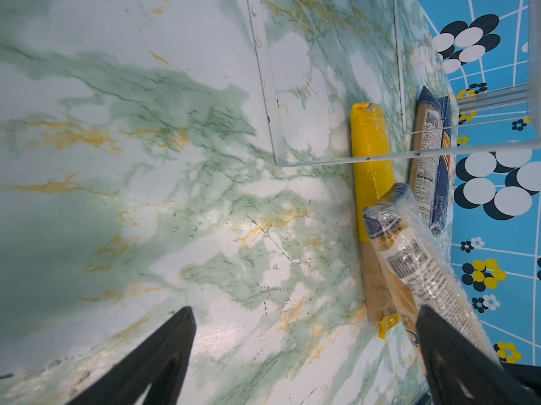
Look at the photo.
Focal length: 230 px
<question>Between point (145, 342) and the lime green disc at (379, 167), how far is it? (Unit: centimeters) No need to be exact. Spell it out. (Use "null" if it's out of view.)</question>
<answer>null</answer>
